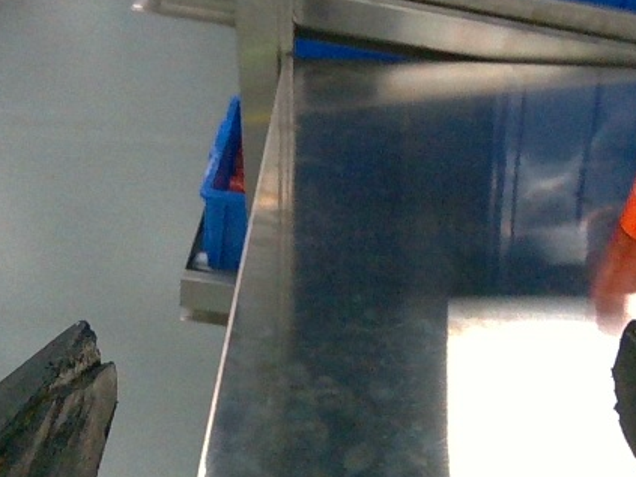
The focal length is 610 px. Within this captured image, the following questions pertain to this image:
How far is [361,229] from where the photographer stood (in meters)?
0.44

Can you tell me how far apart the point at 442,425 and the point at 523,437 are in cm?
4.0

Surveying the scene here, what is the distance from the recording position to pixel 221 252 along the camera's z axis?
1.03 m

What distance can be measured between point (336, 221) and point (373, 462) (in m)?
0.20

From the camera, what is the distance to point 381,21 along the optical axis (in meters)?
0.69

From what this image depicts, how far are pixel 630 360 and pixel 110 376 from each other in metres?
0.09

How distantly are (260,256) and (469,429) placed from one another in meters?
0.18

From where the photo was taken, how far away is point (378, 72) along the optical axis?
0.67 meters

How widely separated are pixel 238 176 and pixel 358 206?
0.69 metres

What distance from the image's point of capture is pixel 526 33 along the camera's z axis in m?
0.69

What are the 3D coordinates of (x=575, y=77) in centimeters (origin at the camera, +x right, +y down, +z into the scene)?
(28.8, -18.2, 67.4)

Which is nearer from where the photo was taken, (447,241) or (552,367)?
(552,367)

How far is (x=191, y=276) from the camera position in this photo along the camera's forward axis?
1.05 meters

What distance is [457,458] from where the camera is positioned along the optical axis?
0.30 m

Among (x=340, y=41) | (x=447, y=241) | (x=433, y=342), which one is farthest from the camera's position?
(x=340, y=41)

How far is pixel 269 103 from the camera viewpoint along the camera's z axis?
0.73 m

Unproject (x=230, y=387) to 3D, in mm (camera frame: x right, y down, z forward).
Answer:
(-47, 79, 323)

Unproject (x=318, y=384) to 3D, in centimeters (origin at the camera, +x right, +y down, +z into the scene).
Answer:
(-0.1, 7.8, 32.7)

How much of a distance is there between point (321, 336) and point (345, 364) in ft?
0.08

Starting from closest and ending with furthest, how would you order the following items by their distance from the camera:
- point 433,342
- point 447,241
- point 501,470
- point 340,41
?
1. point 501,470
2. point 433,342
3. point 447,241
4. point 340,41

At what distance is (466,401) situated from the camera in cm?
32.3

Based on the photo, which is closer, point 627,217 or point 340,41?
point 627,217
